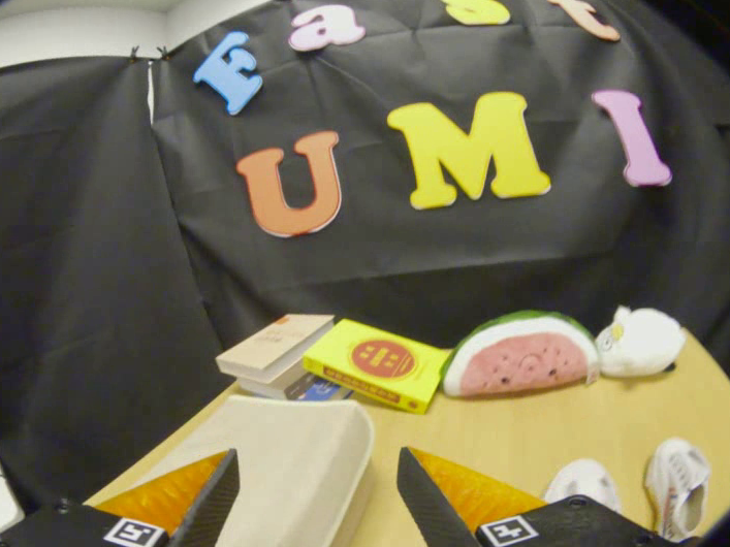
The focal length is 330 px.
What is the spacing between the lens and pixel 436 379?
558 mm

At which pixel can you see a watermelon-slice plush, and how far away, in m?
(520, 356), 0.506 m

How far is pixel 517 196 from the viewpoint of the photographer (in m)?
0.721

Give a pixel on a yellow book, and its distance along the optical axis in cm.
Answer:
[378,364], 59.0 cm

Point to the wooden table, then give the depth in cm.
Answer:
[563,423], 40.9 cm

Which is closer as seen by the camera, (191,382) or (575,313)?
(575,313)

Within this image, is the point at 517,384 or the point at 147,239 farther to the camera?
the point at 147,239

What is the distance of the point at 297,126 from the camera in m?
0.841

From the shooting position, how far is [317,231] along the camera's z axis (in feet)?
2.946

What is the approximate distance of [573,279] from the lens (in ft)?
2.347

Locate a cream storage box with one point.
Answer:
(285, 485)

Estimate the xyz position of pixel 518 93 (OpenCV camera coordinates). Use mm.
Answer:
(400, -526, 642)

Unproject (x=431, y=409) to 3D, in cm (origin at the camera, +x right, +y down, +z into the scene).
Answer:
(12.6, 27.6, 54.7)

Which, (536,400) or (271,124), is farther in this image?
(271,124)

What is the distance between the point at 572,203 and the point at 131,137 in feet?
4.445

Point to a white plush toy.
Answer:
[641, 341]

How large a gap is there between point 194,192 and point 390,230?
25.63 inches

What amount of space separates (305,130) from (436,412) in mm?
849

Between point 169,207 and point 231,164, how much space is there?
0.287 m

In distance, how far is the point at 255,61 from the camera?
2.638 feet

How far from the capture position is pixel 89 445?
0.602 metres

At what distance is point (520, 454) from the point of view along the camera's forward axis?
1.221 feet
